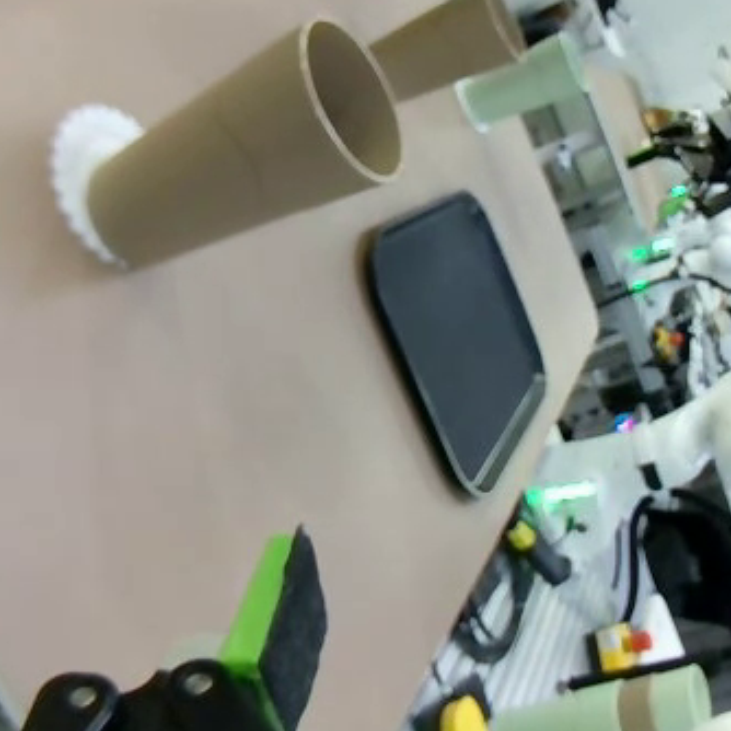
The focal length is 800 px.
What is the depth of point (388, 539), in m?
0.556
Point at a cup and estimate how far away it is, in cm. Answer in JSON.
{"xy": [292, 134], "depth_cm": 33.9}
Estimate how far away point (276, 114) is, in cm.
33.8
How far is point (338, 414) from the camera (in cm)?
55.9
